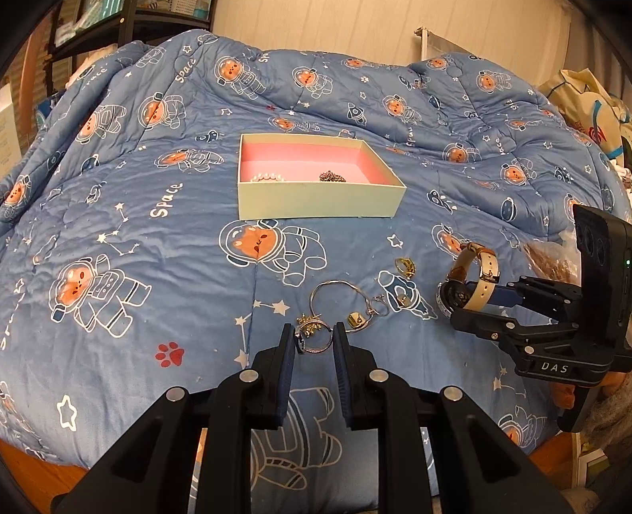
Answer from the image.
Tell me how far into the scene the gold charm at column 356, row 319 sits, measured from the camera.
19.1 centimeters.

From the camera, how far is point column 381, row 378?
7.5 centimeters.

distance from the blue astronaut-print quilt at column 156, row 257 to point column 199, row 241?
4.6 centimeters.

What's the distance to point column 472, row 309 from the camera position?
15.4 centimeters.

